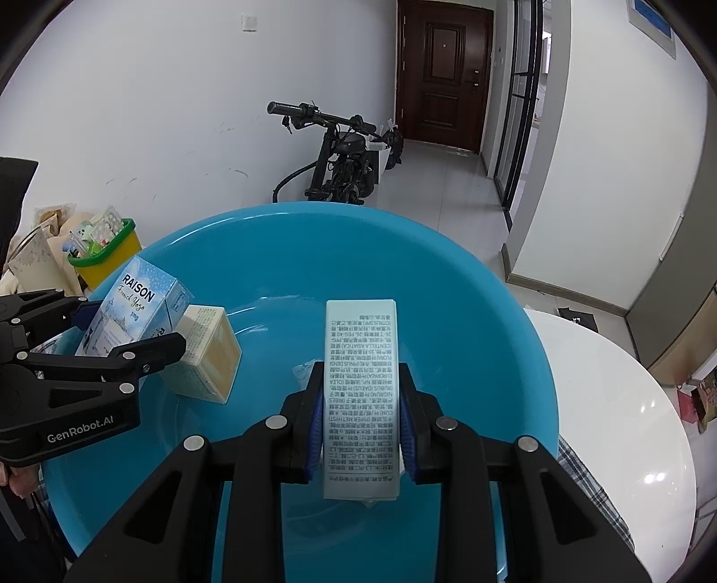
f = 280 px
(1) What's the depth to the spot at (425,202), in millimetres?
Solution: 2050 millimetres
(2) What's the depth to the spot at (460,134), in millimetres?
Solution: 3050 millimetres
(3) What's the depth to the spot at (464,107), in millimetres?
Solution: 2746 millimetres
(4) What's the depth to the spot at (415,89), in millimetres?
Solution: 2786 millimetres
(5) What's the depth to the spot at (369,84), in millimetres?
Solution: 2007 millimetres
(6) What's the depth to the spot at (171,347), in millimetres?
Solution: 133 millimetres
